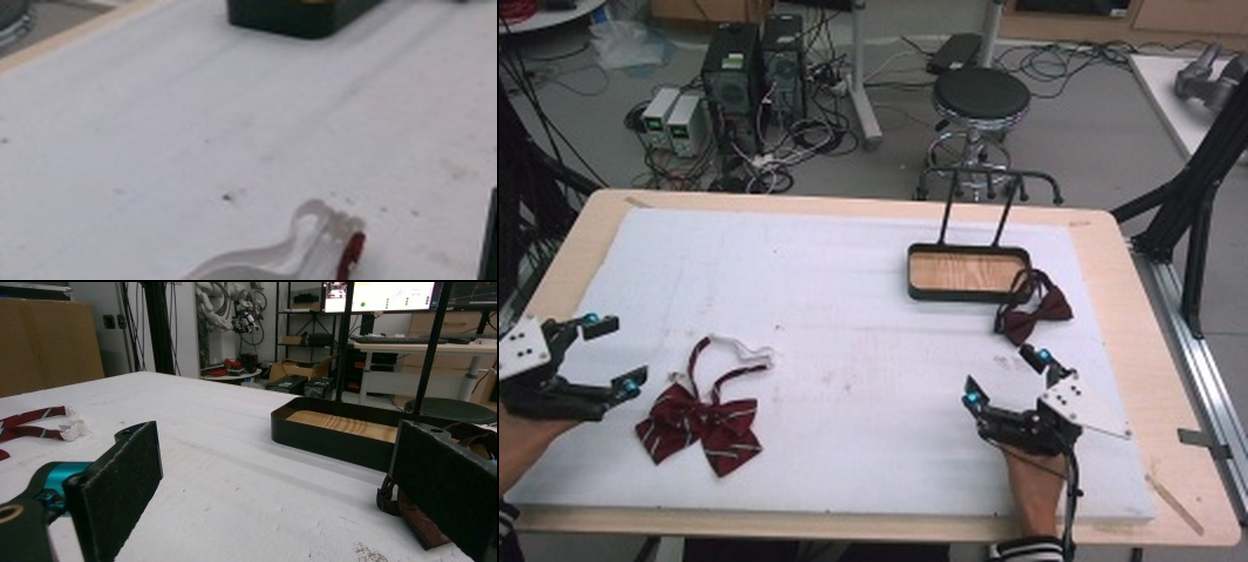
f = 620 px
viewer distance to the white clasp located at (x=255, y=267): 25.2 cm.
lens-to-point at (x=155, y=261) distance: 27.2 cm.
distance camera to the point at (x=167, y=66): 45.6 cm.
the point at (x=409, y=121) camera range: 37.2 cm.
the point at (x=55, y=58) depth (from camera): 48.0 cm.
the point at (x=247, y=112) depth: 39.0 cm.
